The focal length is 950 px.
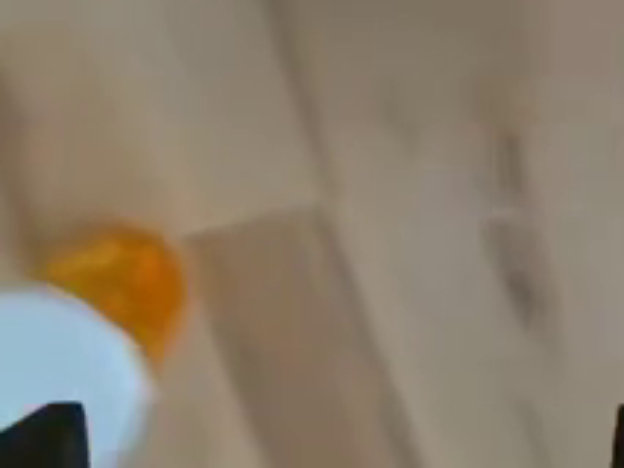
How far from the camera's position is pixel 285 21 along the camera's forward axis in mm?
230

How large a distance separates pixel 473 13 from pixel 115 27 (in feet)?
0.283

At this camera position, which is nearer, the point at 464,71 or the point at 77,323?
the point at 77,323

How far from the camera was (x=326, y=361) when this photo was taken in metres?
0.253

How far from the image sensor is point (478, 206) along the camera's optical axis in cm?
23.7

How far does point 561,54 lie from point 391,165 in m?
0.047

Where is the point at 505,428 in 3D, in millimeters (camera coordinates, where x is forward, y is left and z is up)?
(252, -51, -52)

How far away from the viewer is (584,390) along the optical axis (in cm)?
24.7

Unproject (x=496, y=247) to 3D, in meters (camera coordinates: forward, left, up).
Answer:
(0.239, -0.046, -0.003)

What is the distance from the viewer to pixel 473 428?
0.253 metres

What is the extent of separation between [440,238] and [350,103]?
0.133 ft

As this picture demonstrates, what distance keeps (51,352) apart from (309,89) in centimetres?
9.0

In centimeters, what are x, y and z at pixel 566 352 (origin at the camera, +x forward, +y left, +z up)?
(24.5, -6.5, -3.0)

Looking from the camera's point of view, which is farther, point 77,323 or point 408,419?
point 408,419

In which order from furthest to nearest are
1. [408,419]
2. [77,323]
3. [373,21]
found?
1. [408,419]
2. [373,21]
3. [77,323]

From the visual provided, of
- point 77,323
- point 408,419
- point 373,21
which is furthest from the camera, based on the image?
point 408,419

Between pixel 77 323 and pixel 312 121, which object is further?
pixel 312 121

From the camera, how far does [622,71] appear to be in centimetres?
22.5

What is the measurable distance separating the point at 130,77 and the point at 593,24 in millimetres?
111

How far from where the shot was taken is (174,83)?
0.777ft

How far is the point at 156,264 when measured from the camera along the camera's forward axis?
0.796 feet

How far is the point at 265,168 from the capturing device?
0.788ft

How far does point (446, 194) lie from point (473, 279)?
0.023 metres
